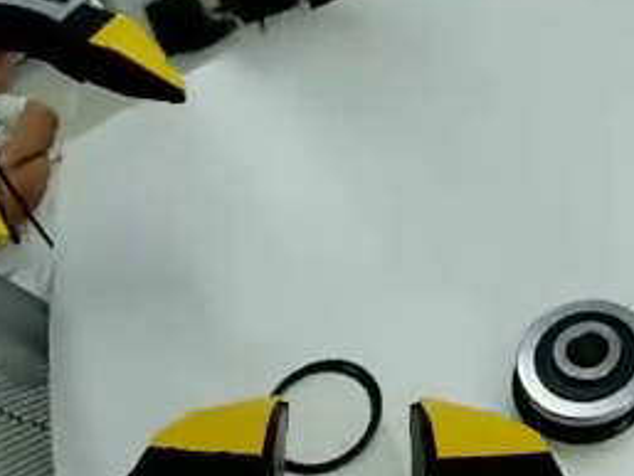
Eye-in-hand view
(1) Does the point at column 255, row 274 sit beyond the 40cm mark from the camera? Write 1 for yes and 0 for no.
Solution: 0
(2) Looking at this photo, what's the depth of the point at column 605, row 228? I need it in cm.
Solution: Looks like 18.7cm.
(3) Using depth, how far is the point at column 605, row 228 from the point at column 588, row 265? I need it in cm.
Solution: It comes to 2.2cm.
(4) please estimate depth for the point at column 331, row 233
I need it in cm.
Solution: Depth: 24.9cm.
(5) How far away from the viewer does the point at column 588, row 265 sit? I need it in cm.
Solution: Looks like 17.8cm.
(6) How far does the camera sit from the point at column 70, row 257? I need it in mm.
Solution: About 323mm from the camera.
